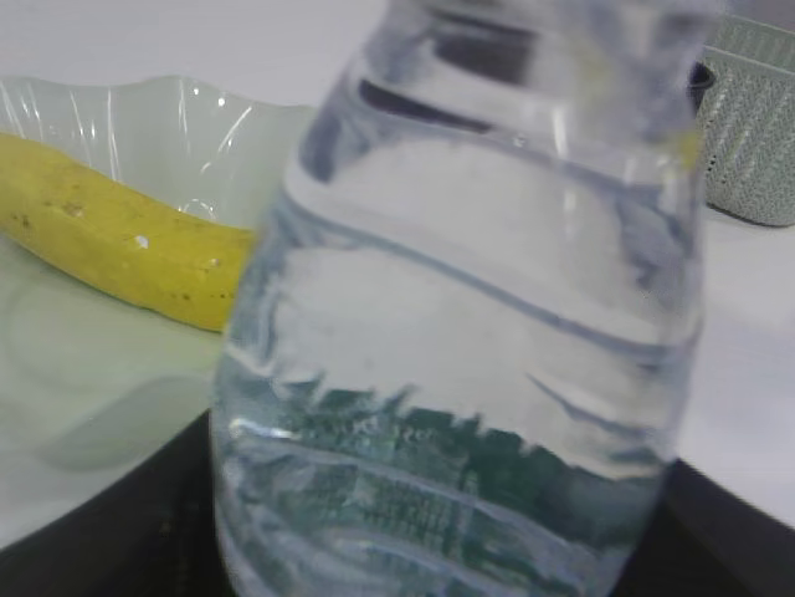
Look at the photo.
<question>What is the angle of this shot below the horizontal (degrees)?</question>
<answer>roughly 36 deg</answer>
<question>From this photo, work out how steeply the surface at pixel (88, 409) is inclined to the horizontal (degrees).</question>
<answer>roughly 0 deg</answer>
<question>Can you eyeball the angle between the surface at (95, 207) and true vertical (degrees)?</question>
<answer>roughly 71 deg</answer>
